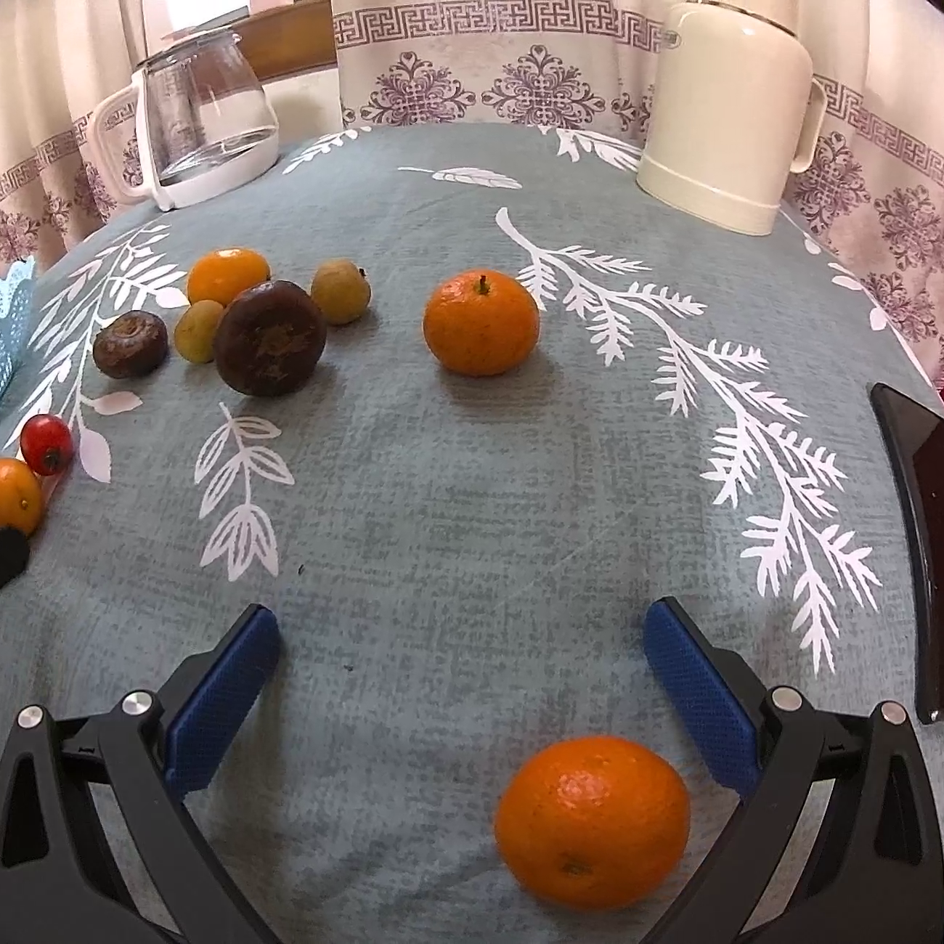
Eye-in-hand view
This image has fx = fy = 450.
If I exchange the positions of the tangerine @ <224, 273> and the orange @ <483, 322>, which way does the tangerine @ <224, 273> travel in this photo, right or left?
right

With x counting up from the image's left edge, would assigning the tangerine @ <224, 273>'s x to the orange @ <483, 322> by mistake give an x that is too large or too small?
too small

